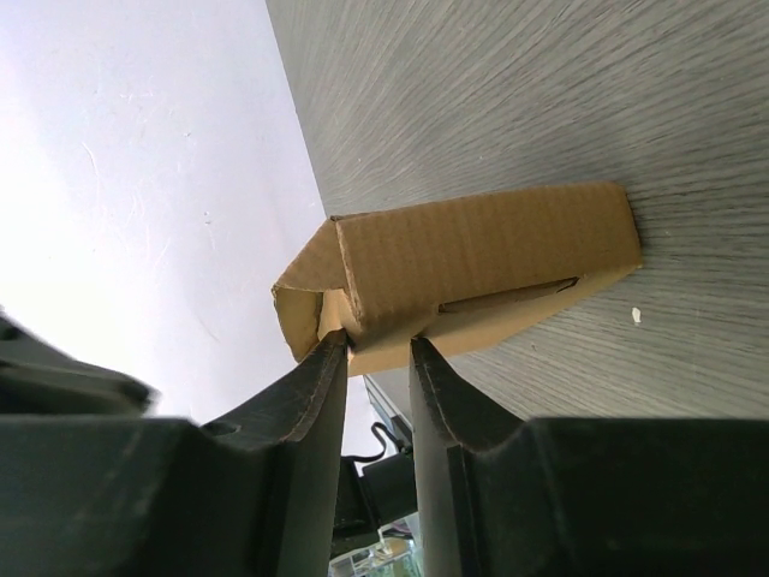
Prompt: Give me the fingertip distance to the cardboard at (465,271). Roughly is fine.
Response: ~46 millimeters.

